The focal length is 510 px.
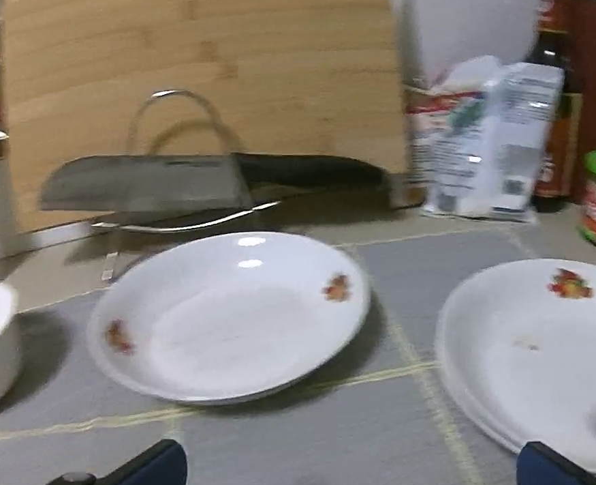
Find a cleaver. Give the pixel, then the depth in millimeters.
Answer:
(195, 187), 415 millimeters

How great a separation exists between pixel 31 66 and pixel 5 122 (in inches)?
2.08

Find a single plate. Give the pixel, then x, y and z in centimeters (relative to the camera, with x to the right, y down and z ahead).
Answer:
(229,317), at (-4.8, 5.1, 34.9)

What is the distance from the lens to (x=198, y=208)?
1.389ft

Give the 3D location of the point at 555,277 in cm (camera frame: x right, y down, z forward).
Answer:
(17.5, 2.0, 31.5)

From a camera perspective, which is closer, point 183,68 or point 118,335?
point 118,335

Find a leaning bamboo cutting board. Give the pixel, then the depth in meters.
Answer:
(202,65), 0.411 meters

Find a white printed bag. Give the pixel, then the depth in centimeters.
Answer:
(495,147), 44.1 centimeters

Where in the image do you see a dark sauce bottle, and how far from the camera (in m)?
(559,146), 0.445 m

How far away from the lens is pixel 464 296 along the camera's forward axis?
293 mm

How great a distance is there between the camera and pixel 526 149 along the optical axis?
1.418ft

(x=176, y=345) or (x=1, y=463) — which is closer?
(x=1, y=463)

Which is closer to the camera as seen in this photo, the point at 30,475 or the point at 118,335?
the point at 30,475

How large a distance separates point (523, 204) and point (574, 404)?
0.241 metres

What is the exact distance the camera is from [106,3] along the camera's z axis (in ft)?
1.279

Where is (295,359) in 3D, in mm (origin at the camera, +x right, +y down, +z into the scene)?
(-2, 70, 301)

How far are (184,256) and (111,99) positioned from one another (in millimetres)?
154

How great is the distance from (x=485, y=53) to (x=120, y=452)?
0.520 meters

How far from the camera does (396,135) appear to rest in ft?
1.461

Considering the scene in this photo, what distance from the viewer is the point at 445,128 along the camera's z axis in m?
0.455

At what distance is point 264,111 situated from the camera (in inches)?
16.72

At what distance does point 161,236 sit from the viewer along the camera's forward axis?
19.32 inches
